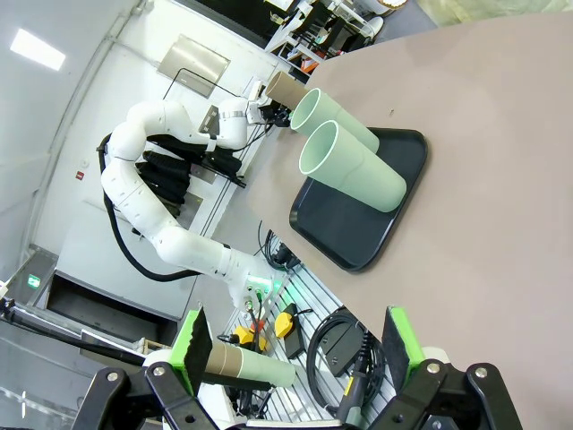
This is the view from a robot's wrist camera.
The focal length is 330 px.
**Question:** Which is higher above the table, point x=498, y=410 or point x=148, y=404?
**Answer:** point x=148, y=404

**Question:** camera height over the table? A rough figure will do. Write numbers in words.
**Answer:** thirty-five centimetres

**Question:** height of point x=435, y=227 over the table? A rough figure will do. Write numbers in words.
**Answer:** zero centimetres

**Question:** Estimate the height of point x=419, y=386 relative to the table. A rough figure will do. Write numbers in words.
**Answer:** twenty-five centimetres

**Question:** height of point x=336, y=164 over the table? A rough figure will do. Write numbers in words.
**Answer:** fourteen centimetres

